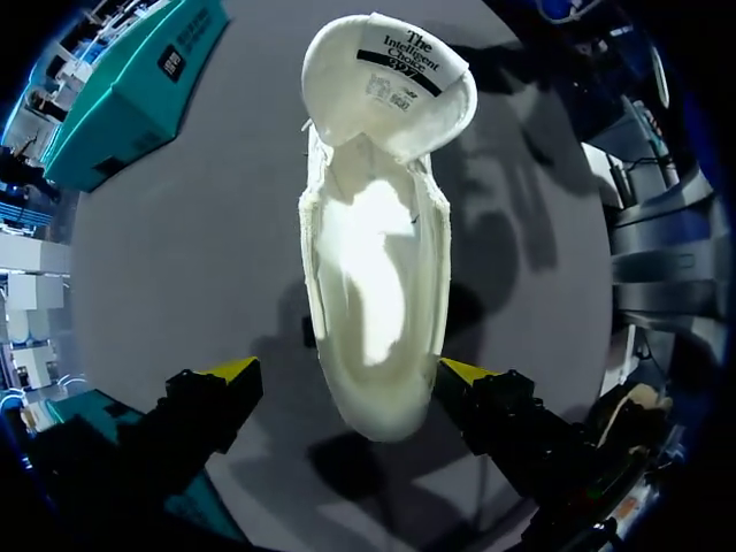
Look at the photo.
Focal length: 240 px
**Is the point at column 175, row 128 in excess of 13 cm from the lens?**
Yes.

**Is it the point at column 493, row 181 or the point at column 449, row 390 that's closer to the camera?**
The point at column 449, row 390.

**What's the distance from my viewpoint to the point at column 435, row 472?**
20.4 cm.

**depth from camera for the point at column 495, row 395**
6.4 cm.

